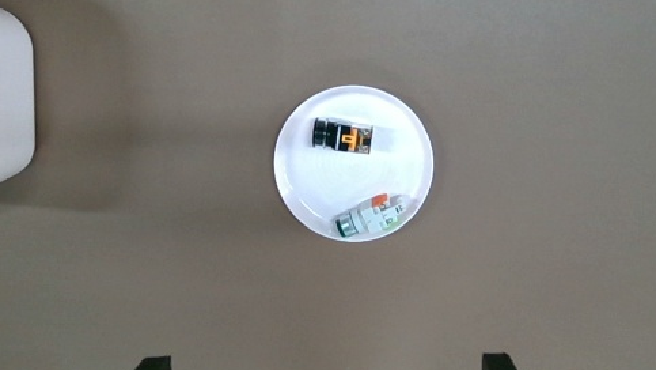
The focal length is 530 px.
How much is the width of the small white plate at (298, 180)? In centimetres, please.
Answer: That'd be about 18.7 centimetres.
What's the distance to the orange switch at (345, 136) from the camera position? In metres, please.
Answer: It's 0.581 metres away.
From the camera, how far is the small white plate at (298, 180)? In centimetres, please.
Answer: That's 63.0 centimetres.
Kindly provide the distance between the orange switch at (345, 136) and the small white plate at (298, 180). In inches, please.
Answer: Around 3.6 inches, point to point.
